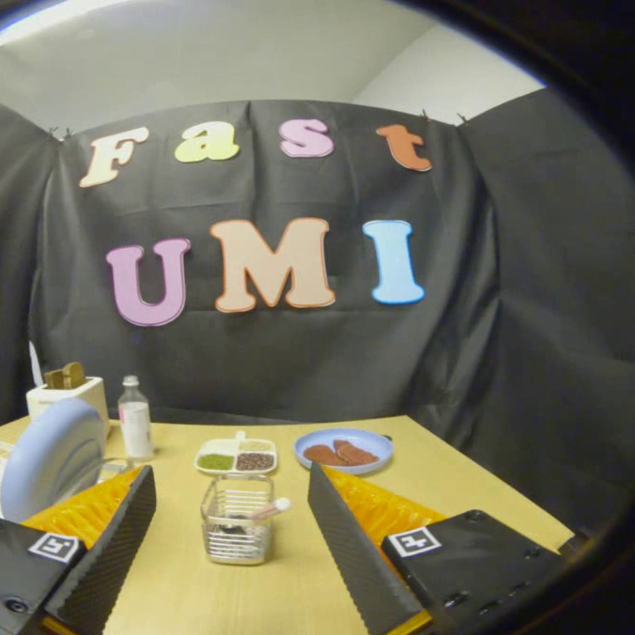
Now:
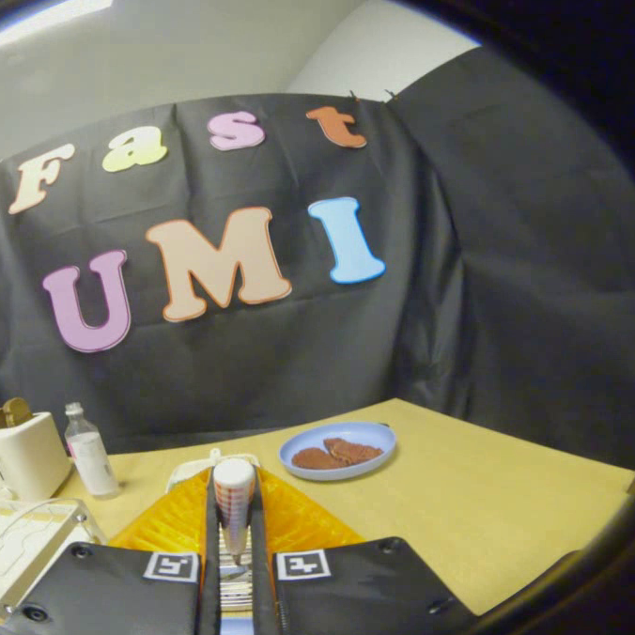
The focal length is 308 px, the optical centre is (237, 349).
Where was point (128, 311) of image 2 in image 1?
[183, 295]
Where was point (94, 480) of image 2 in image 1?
[135, 444]
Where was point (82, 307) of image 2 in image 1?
[140, 285]
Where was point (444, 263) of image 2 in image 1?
[481, 299]
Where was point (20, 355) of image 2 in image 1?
[74, 319]
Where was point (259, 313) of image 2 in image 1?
[302, 316]
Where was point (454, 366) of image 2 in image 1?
[466, 397]
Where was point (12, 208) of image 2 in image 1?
[83, 181]
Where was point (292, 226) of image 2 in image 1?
[346, 241]
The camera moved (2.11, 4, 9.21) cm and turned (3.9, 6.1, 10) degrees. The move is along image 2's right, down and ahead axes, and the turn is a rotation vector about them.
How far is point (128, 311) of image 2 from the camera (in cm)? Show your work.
Same point in image 1: (183, 295)
Lens distortion: too large to triangulate
Depth ≈ 83.6 cm
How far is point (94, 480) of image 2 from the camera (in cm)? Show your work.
Same point in image 1: (135, 444)
Lens distortion: too large to triangulate
Depth ≈ 44.6 cm
